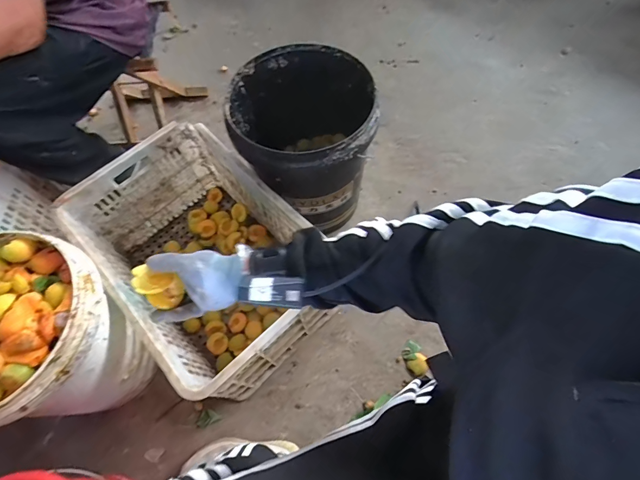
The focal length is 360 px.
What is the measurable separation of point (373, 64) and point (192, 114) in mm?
743

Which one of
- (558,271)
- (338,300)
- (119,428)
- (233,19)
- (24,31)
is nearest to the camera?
(558,271)

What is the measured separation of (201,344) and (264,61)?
0.676 metres

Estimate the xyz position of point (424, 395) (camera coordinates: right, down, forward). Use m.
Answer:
(0.132, 0.196, 0.456)

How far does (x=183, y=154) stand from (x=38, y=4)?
1.223 ft

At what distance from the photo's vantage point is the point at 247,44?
1.452 meters

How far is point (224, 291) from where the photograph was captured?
1.426ft

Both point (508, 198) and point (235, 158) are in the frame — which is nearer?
point (235, 158)

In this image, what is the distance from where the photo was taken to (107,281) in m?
0.669

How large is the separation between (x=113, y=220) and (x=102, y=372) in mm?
377

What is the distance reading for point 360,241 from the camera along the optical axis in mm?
403

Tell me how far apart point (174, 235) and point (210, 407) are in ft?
1.544

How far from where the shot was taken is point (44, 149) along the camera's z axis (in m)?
0.792

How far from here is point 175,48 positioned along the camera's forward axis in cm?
140.7

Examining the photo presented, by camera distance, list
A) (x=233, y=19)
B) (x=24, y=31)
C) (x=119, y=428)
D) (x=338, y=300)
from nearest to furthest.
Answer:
(x=338, y=300)
(x=24, y=31)
(x=119, y=428)
(x=233, y=19)

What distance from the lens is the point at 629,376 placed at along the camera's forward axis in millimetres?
140

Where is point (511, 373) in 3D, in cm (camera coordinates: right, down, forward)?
(9.9, 6.9, 18.7)

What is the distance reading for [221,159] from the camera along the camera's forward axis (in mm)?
807

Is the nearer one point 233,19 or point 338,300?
point 338,300

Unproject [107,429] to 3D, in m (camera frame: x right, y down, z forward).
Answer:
(-0.496, 0.441, 0.845)

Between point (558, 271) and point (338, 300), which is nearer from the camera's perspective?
point (558, 271)

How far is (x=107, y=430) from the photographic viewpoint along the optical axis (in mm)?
843

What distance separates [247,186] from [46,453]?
76.5cm
